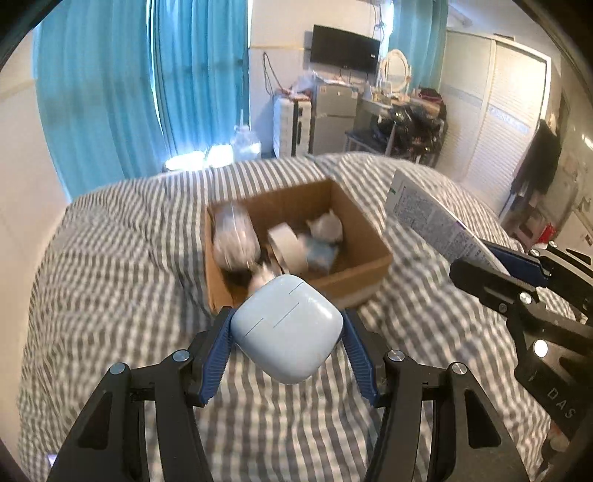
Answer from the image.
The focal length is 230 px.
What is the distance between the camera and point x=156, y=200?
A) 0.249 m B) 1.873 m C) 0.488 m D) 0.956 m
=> C
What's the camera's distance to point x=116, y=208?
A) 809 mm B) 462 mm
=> B
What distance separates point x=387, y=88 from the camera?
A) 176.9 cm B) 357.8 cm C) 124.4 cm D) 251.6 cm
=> A
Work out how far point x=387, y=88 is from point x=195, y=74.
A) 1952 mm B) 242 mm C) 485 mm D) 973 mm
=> A
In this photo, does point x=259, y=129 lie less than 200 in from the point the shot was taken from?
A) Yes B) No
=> A
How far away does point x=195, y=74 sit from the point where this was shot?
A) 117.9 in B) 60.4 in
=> B
